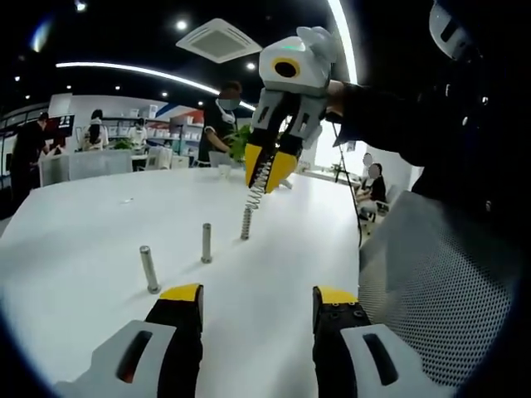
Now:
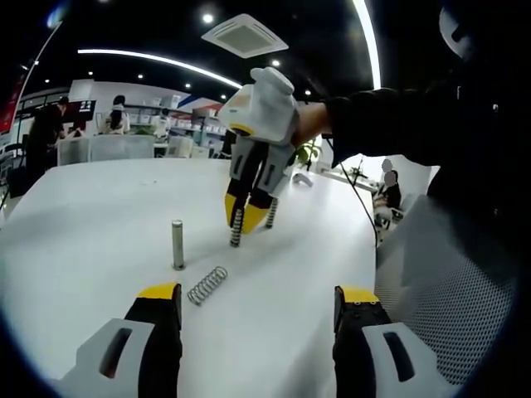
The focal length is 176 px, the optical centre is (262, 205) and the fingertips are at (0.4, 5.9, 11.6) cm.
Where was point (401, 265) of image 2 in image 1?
[386, 264]
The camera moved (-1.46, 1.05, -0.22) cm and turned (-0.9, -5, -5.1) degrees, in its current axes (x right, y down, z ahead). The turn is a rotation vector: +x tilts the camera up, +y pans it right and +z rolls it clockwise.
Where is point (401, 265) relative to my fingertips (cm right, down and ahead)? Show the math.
Same point in image 1: (386, 264)
Lens distortion: too large to triangulate
Depth by eye ≈ 21.0 cm
Right of the camera ≈ 23.0 cm
Down from the camera ≈ 9.9 cm
From the fingertips = (right, down, depth) - fingertips = (23.0, 9.9, 21.0) - (0.4, 5.9, 11.6) = (22.6, 4.0, 9.4) cm
Between the fingers? no
